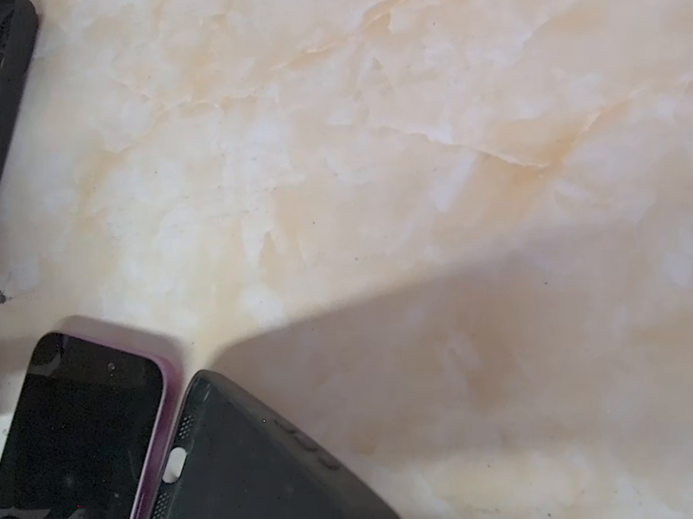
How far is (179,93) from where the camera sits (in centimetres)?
25.3

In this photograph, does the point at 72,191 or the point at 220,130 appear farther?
the point at 72,191

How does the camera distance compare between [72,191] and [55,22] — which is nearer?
[72,191]

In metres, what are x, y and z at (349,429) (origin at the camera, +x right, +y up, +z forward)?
(0.002, -0.059, 0.184)

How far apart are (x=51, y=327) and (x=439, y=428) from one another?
0.181m

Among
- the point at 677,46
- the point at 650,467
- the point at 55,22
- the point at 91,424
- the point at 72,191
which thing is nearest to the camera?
the point at 650,467

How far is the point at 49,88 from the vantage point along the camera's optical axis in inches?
11.15

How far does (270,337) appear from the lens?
0.671 feet

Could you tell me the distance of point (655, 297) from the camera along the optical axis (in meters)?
0.160

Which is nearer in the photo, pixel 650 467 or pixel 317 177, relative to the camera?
pixel 650 467

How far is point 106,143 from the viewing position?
26.0cm

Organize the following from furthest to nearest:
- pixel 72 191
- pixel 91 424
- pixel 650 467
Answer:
pixel 72 191, pixel 91 424, pixel 650 467

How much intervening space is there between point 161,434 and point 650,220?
195mm

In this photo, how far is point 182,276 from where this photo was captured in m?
0.226

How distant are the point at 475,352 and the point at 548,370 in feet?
0.084

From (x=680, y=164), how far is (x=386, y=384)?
12.6 cm

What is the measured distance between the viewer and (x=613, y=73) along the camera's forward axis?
0.607 feet

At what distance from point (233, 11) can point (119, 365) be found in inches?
6.27

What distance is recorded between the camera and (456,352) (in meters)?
0.178

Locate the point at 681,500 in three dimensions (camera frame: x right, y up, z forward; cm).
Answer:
(10.3, -6.9, 14.3)

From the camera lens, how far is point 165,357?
0.717 feet

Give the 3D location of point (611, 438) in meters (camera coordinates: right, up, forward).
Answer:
(0.086, -0.054, 0.154)

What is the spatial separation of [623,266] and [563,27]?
9.1cm
